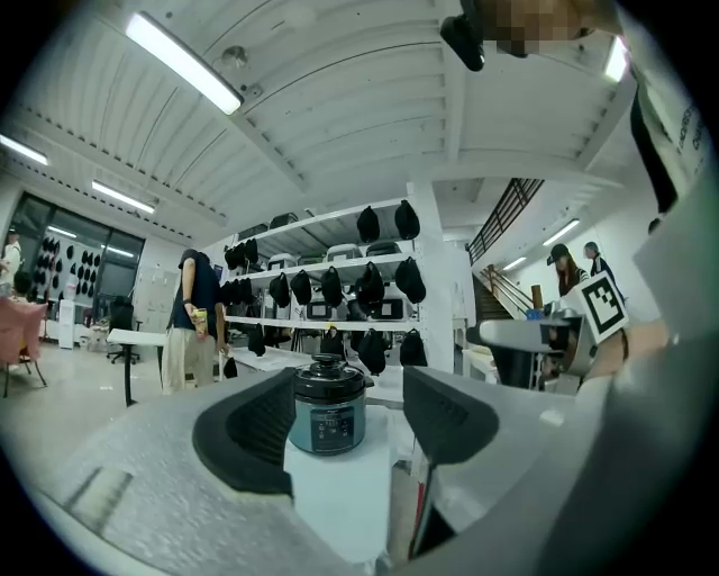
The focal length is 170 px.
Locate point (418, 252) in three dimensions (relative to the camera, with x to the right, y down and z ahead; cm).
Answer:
(38.5, -20.1, 98.2)

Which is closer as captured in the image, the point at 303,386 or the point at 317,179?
the point at 303,386

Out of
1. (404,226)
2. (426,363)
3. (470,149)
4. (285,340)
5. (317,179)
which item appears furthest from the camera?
(285,340)

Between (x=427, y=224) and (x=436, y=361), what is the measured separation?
118.6cm

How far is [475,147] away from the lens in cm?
140.6

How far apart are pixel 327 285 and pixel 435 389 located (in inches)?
40.32

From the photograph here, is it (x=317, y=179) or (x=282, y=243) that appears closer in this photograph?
(x=282, y=243)

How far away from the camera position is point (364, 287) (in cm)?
98.1

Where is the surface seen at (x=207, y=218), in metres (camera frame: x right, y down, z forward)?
(-2.711, -1.234, 2.425)

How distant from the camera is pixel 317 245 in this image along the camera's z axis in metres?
1.853

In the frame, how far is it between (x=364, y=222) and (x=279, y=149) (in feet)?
5.150

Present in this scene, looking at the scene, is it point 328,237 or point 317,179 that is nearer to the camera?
point 328,237

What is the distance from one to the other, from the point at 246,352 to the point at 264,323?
558 millimetres

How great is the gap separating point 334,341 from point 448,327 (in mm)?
900

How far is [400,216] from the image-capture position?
1002 millimetres

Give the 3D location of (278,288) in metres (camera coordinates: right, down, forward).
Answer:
(-0.577, 0.021, 1.215)

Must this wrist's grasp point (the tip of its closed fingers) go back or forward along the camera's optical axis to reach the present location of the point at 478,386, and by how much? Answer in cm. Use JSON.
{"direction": "back", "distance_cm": 5.5}

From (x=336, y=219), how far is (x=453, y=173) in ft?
4.915

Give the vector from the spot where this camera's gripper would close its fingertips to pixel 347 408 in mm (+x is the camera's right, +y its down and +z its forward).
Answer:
(-26, 263, 271)

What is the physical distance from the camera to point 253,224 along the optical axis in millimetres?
2837

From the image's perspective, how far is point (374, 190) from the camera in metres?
2.321

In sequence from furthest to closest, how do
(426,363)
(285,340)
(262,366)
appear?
(285,340) > (262,366) > (426,363)

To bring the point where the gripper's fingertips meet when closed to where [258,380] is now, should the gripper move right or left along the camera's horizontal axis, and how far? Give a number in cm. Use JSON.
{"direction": "left", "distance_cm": 4.9}

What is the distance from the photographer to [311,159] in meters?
1.768

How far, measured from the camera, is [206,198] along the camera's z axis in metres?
2.142

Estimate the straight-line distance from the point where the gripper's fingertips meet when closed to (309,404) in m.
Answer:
0.373

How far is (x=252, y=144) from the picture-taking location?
1.273 m
